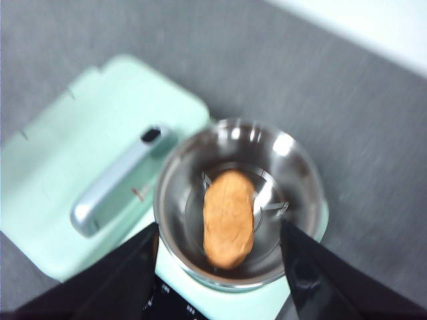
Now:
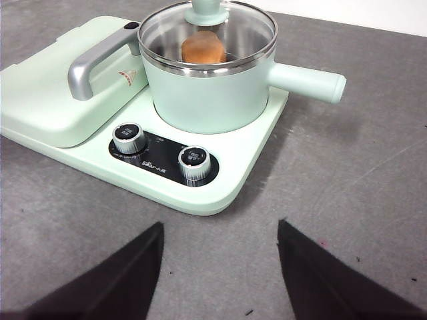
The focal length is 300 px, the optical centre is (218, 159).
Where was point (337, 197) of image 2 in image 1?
out of view
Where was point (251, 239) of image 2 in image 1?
out of view
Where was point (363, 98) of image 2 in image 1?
[415, 223]
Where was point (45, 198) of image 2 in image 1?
hidden
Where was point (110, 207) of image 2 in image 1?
out of view
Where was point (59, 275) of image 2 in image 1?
out of view
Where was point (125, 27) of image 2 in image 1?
[141, 138]
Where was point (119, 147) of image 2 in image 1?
hidden
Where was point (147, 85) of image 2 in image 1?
hidden
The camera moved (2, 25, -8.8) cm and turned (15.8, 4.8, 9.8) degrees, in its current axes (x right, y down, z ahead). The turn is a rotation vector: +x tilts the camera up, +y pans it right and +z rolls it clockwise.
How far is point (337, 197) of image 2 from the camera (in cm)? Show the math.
In image 1: out of view, so can't triangulate
Estimated depth ≈ 36.0 cm
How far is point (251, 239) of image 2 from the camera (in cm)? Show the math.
In image 1: out of view, so can't triangulate
Estimated depth ≈ 32.8 cm
